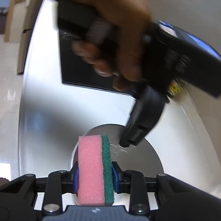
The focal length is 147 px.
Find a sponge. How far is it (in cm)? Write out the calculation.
Position in the image: (94, 170)
Opposite edges: (78, 170), (112, 170)
Span in pixels = 112 - 78 = 34 px
Physical span ≈ 2.7 cm
Distance from the camera = focal length * physical span / span in pixels = 147 * 2.7 / 34 = 11.7 cm
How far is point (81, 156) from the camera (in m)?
0.12
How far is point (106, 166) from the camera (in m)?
0.12
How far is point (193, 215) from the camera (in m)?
0.04
